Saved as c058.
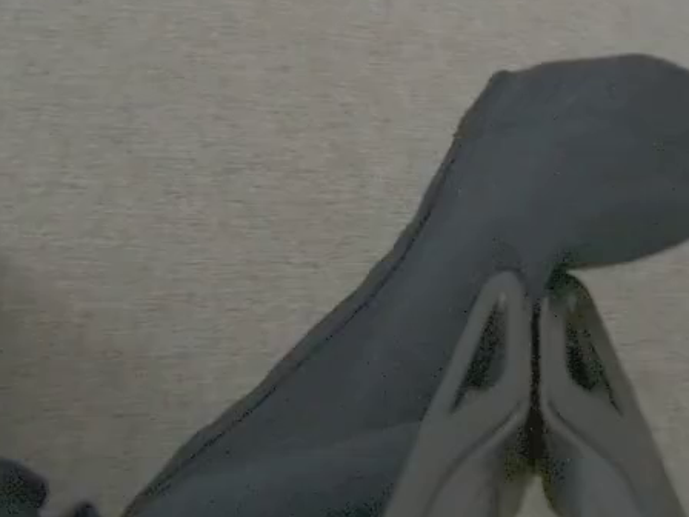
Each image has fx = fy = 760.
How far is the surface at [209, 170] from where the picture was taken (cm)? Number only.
28.0
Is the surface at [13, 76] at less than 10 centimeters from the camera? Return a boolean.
False
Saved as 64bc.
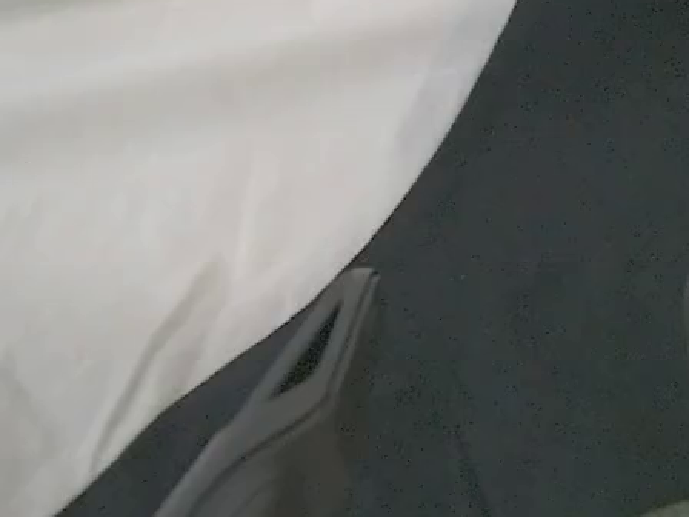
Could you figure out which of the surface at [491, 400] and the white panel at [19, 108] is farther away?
white panel at [19, 108]
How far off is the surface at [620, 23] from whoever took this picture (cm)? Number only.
17.1
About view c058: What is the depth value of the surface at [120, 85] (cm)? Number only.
29.6
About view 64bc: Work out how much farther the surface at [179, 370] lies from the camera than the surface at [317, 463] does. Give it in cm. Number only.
10.0
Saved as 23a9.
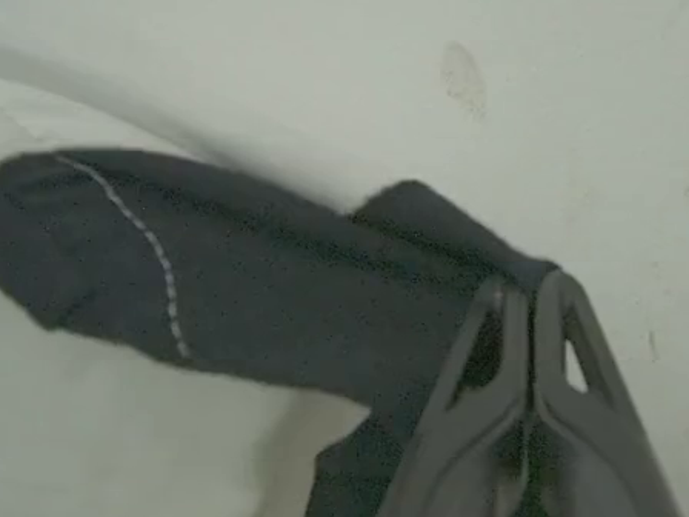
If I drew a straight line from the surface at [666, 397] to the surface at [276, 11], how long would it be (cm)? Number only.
13.5
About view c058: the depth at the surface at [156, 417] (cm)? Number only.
24.0
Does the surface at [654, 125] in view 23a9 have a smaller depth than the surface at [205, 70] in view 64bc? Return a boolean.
True
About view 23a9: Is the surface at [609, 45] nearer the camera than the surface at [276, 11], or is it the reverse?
surface at [609, 45]
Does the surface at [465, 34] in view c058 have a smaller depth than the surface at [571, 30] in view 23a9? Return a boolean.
False
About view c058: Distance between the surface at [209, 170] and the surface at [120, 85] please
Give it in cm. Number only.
4.9
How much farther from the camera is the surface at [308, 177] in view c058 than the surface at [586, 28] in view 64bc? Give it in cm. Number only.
10.7
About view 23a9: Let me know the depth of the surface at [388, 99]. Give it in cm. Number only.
18.6
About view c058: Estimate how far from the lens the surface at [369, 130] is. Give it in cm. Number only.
29.2
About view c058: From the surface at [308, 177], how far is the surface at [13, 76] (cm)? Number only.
10.8
